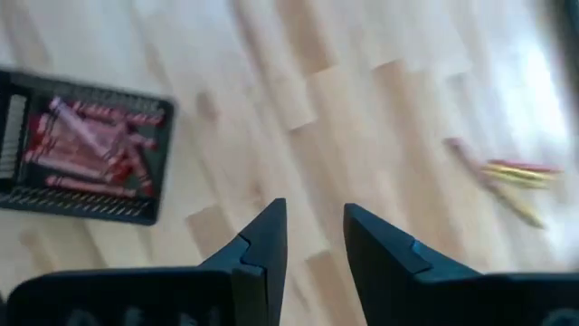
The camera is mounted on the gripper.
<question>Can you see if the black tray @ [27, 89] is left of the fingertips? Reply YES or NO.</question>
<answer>YES</answer>
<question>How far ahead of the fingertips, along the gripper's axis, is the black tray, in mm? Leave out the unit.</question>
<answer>177</answer>
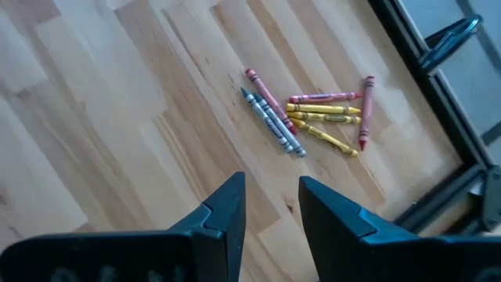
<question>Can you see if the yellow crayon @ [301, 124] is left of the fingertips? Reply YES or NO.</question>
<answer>NO</answer>
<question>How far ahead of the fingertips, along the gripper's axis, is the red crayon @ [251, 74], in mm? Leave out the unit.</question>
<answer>195</answer>
